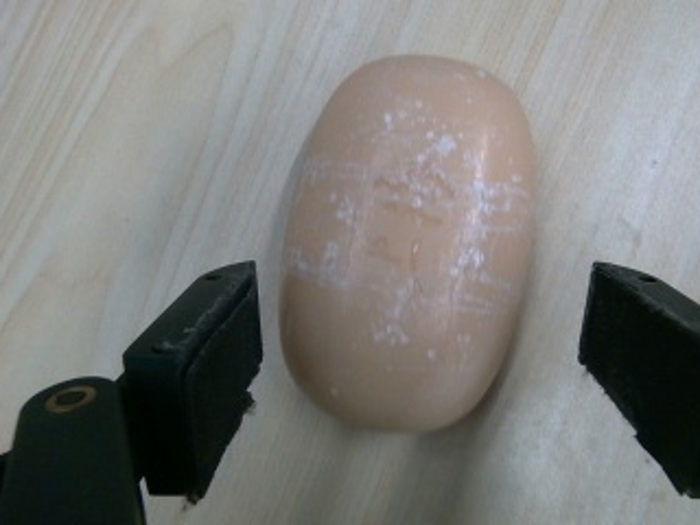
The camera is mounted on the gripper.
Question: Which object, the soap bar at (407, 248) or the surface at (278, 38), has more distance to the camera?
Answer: the surface at (278, 38)

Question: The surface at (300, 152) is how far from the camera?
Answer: 5.4 inches

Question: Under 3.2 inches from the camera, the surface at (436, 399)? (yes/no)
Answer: no

